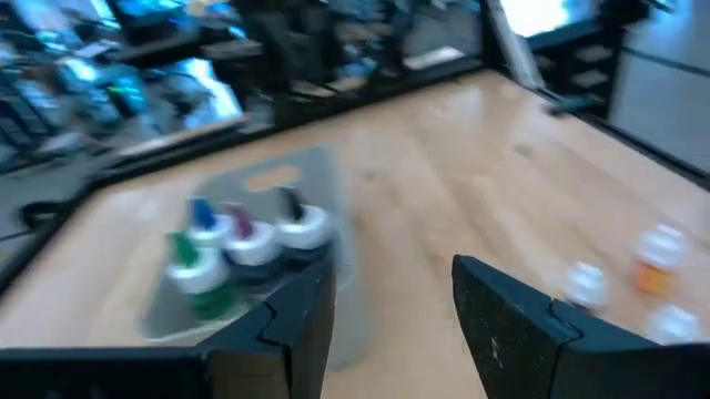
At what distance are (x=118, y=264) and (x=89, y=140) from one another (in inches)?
159.76

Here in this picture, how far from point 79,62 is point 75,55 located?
0.064m

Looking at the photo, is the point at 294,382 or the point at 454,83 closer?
the point at 294,382

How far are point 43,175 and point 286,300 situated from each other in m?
4.441

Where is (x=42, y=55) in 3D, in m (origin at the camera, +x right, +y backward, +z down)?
(-3.019, -3.410, -1.413)

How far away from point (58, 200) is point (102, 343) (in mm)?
370

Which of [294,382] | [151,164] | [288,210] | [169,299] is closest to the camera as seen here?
[294,382]

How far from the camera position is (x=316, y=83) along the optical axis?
603 mm

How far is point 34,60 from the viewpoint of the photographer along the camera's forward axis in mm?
3388

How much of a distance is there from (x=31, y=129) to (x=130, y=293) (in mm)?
4354

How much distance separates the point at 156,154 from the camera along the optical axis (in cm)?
64.6

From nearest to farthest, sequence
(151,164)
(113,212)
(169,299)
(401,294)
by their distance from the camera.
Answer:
(169,299) < (401,294) < (113,212) < (151,164)

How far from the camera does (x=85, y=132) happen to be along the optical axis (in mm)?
3715

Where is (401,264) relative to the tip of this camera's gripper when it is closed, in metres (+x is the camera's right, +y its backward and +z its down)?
(0.027, -0.201, 0.034)

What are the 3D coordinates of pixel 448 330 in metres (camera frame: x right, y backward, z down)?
(0.063, -0.250, 0.089)

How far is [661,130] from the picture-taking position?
165.0 cm

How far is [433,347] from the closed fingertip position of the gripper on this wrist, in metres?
0.160

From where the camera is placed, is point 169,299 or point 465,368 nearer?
point 465,368

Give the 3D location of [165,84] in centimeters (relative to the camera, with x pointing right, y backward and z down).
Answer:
(-172.9, -321.2, -106.8)

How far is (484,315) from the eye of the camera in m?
0.085

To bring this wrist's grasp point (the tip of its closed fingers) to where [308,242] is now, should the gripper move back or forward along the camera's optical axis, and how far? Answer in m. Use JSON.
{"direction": "forward", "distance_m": 0.115}

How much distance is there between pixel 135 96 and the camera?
12.608 feet

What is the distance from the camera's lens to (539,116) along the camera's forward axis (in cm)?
44.6

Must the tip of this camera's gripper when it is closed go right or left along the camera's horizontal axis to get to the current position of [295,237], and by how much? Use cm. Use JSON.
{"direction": "left", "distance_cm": 4.9}

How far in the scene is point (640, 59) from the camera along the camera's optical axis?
2275 millimetres

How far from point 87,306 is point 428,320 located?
0.358 metres

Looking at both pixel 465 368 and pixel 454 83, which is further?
pixel 454 83
